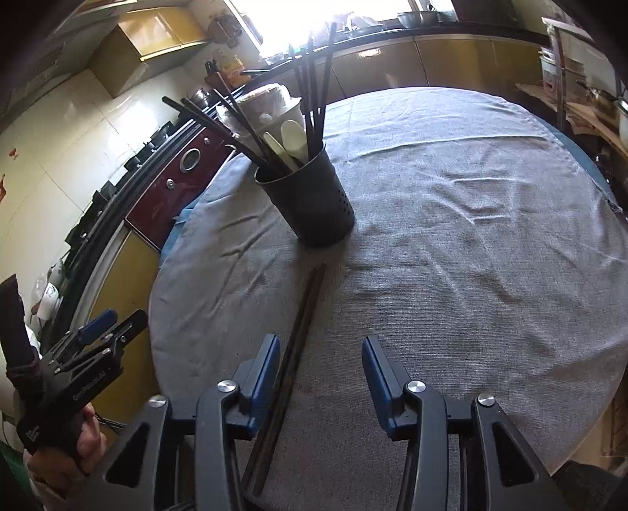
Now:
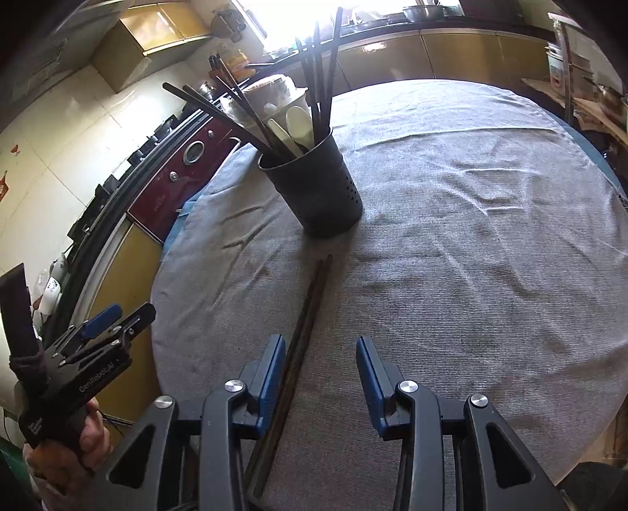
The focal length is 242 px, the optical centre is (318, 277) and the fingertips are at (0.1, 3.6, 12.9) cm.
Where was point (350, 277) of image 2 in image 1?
[342, 285]
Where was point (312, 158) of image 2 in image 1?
[306, 172]
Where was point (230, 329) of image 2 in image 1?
[229, 335]
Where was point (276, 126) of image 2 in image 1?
[271, 140]
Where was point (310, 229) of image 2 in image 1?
[304, 239]
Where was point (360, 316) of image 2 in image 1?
[352, 322]
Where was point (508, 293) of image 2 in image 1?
[493, 299]
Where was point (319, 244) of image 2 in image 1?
[313, 253]
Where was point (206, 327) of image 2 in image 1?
[206, 332]
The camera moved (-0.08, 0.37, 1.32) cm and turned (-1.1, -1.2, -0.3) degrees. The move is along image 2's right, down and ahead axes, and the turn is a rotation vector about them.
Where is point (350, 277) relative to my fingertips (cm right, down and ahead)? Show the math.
In image 1: (342, 285)
Lens distortion: small
Corrected for the turn = (342, 285) rotated by (1.1, 1.2, 0.3) degrees = (347, 281)
Shift in y = 281 − 277 = 4 px, too small to triangulate
Depth by eye ≈ 22.6 cm
Right of the camera = (x − centre x) × depth ÷ focal length = (350 − 318) × 22.6 ÷ 242 = 3.0 cm
Down from the camera = (y − centre y) × depth ÷ focal length = (277 − 277) × 22.6 ÷ 242 = 0.0 cm
Offset = (right, down, depth) − fingertips = (3.0, 0.0, 22.6) − (0.1, 3.6, 12.9) = (2.9, -3.6, 9.7) cm
Between the fingers? no
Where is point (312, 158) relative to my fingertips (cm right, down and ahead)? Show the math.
In image 1: (306, 172)
Lens distortion: small
Corrected for the turn = (306, 172) rotated by (1.1, 1.2, 0.3) degrees = (312, 166)
Shift in y = 166 − 158 = 8 px, too small to triangulate
Depth by eye ≈ 18.7 cm
Right of the camera ≈ -0.5 cm
Down from the camera ≈ -10.0 cm
Offset = (right, down, depth) − fingertips = (-0.5, -10.0, 18.7) − (0.1, 3.6, 12.9) = (-0.6, -13.6, 5.8) cm
Between the fingers? no
